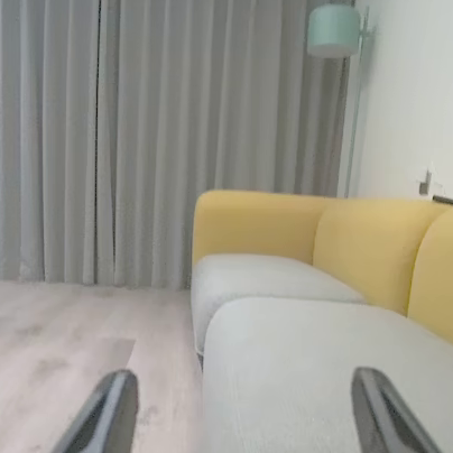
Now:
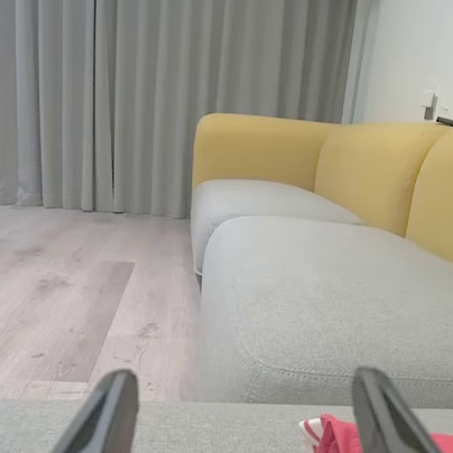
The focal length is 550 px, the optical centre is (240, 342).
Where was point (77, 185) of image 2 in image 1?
[79, 259]
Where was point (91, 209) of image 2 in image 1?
[92, 282]
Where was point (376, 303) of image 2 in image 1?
hidden
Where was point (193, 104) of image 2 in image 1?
[192, 178]
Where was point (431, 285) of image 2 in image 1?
[441, 380]
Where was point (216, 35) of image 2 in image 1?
[214, 115]
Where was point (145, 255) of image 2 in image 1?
[146, 330]
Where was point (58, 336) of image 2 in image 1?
[57, 425]
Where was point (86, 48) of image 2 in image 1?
[89, 130]
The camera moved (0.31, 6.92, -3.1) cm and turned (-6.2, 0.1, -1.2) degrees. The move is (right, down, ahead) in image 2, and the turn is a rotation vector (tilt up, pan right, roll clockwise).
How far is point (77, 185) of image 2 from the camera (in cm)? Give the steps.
Same point in image 1: (79, 259)
Lens distortion: small
Without the rotation = (79, 259) rotated by (6.2, -0.1, 1.2) degrees = (77, 193)
Parallax in y = 193 - 185 = 8 px, too small to triangulate
Depth by eye ≈ 349.0 cm
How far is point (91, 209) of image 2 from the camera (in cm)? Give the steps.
Same point in image 1: (92, 282)
Lens distortion: small
Without the rotation = (92, 282) rotated by (6.2, -0.1, 1.2) degrees = (90, 218)
Parallax in y = 218 - 209 = 9 px, too small to triangulate
Depth by eye ≈ 355.2 cm
